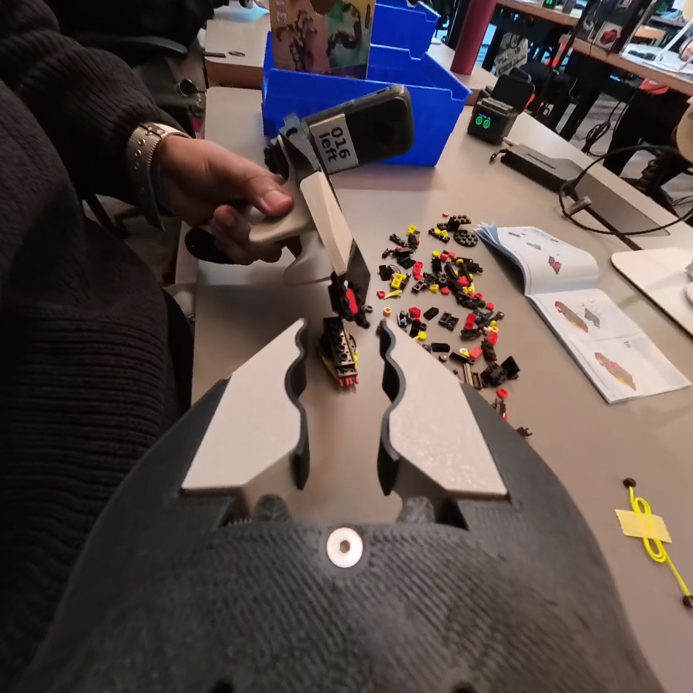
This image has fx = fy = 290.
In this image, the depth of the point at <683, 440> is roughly 248 mm.
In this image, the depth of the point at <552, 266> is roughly 338 mm.
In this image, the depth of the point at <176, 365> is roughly 227 mm.
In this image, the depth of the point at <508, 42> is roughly 2497 mm.
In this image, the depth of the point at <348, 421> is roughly 223 mm.
